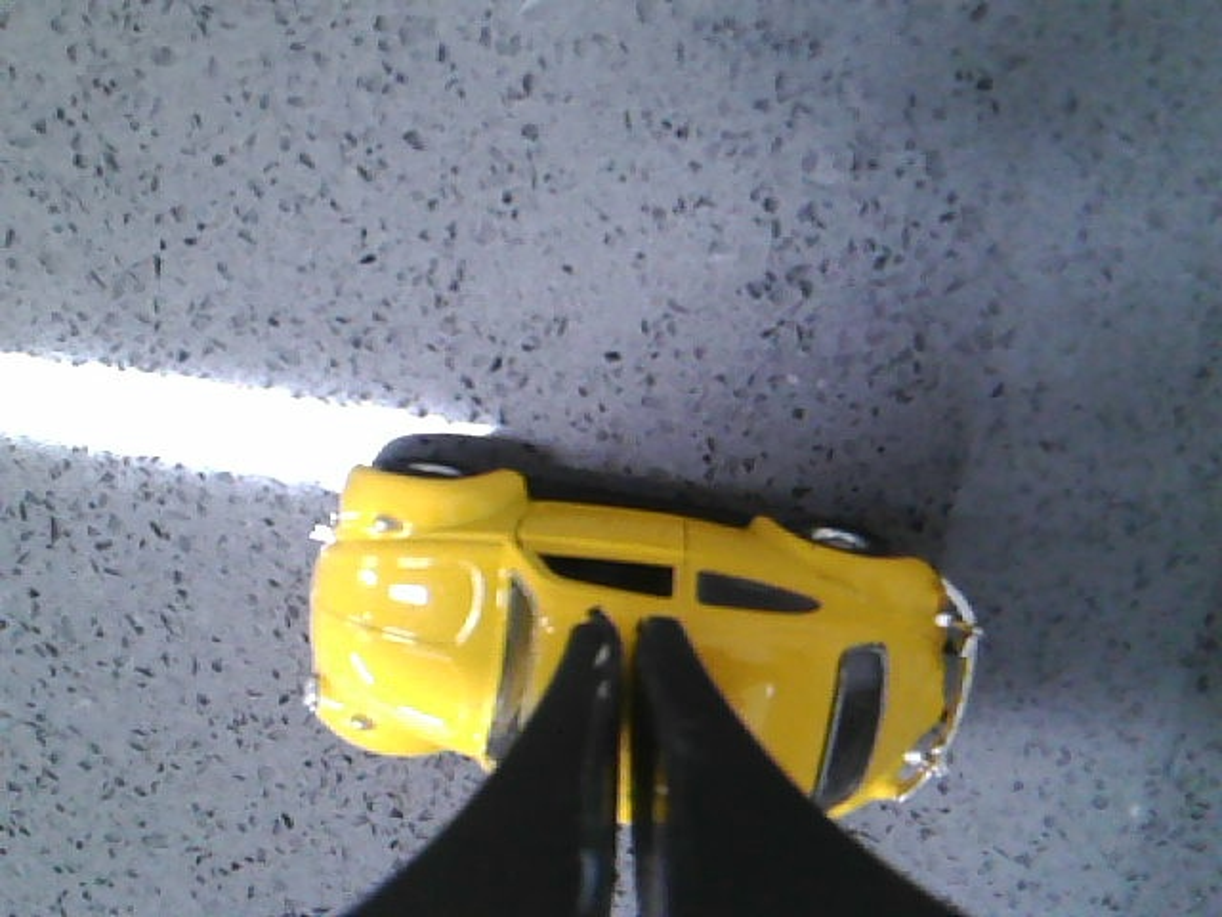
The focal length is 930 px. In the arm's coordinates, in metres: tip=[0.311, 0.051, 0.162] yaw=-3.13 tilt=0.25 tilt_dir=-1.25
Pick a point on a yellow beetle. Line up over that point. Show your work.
Yellow beetle: at (455, 581)
Going straight down, the gripper lands at: (642, 576)
Error right in the image: about -0.028 m
Error up in the image: about 0.007 m
Image right, in the arm's axes = (cos(yaw), sin(yaw)) = (cos(-3.13), sin(-3.13)) = (-1.000, -0.012)
Image up, in the arm's axes = (-sin(yaw), cos(yaw)) = (0.012, -1.000)
Move = error right * image right + error up * image up = -0.028 * (-1.000, -0.012) + 0.007 * (0.012, -1.000) = (0.028, -0.007) m
Target = tip + move = (0.311, 0.051) + (0.028, -0.007) = (0.339, 0.044) m
Length of the move = sqrt(0.028^2 + (-0.007)^2) = 0.029 m
Already lined up (within 0.02 m)? 0.029 >= 0.02, so no
